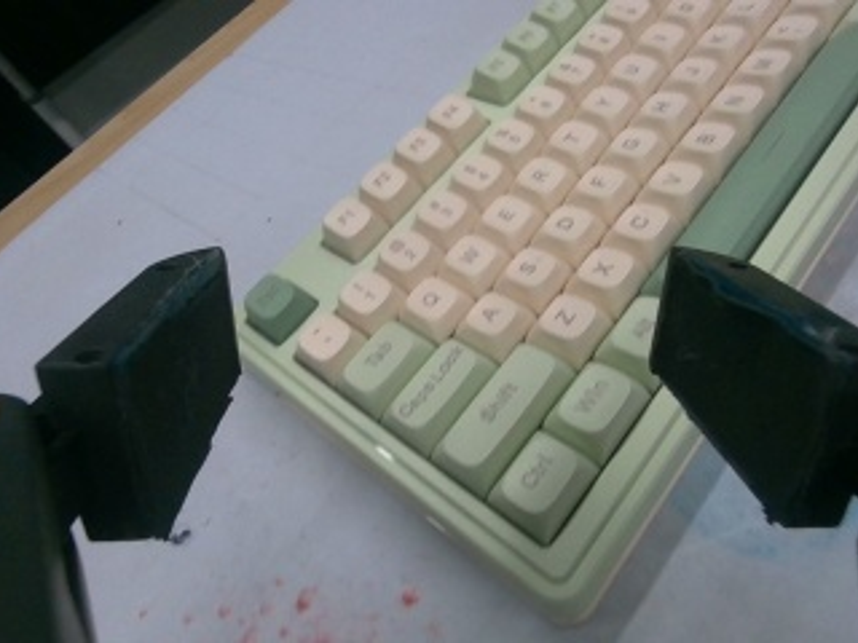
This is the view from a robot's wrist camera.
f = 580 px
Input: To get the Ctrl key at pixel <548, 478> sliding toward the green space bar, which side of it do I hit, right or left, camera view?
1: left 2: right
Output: 1
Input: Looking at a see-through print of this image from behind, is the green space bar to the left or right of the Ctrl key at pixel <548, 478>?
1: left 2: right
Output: 1
